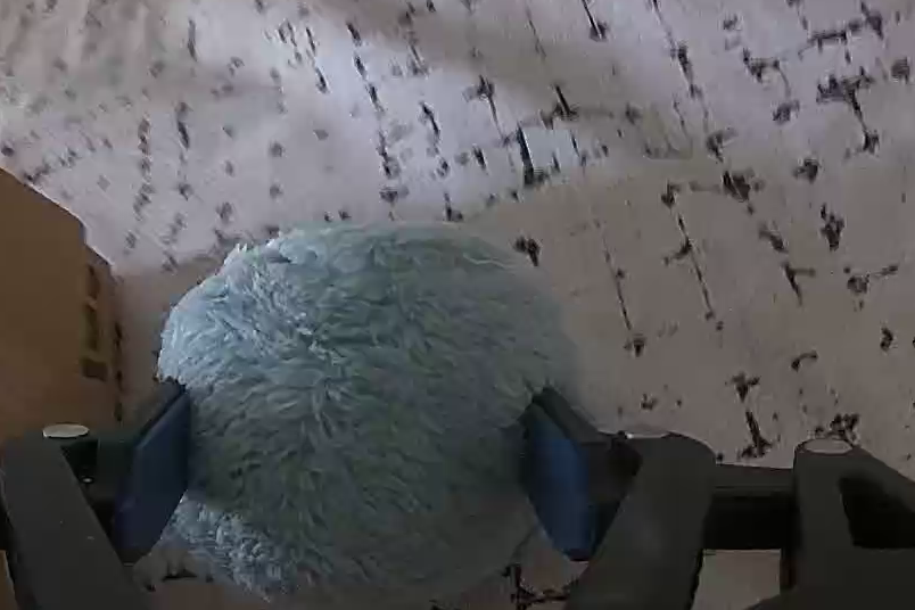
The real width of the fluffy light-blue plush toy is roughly 5 cm.
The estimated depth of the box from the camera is 23 cm.
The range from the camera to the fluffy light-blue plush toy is 12 cm.
